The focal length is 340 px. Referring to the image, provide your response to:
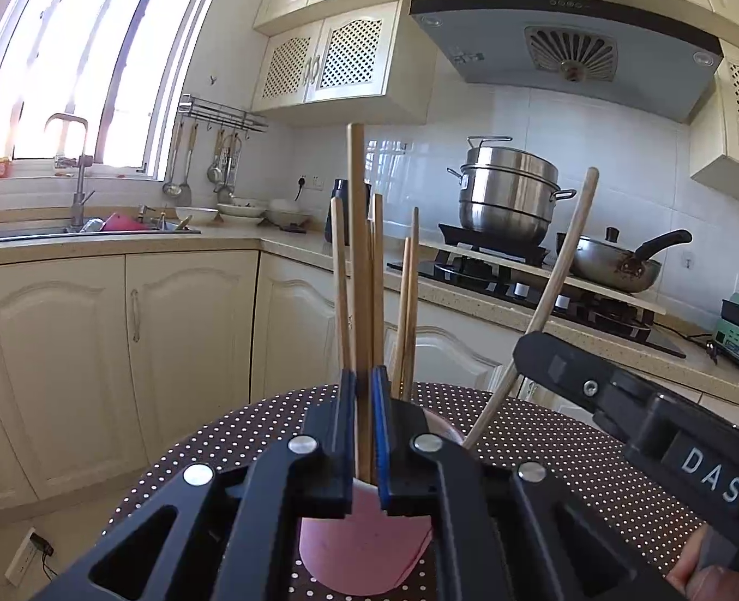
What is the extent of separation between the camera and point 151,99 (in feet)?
3.351

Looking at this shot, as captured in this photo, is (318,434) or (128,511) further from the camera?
(128,511)

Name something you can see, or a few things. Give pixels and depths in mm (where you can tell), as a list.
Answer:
- pan (617, 261): 603 mm
- polka-dot table (601, 468): 290 mm
- steel steamer pot (509, 196): 782 mm
- sink (66, 233)
- pink cup (365, 551): 135 mm

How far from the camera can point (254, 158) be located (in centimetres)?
146.4

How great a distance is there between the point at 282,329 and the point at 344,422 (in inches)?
36.93

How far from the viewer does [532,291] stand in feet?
2.394

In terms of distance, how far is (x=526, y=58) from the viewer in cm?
80.0

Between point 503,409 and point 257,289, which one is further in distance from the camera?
point 257,289

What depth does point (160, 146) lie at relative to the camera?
110.8 centimetres

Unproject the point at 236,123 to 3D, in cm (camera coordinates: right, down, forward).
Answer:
(-61.0, -81.6, 131.3)

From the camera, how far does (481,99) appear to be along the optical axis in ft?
3.621

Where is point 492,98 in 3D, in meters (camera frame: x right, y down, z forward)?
(0.487, -0.780, 1.076)

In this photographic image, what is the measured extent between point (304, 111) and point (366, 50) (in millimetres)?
422

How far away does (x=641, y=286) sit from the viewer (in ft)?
1.997

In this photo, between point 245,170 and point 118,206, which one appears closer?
point 118,206

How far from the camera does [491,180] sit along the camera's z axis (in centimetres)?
79.6

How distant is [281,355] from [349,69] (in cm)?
105.7

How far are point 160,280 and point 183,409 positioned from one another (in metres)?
0.416
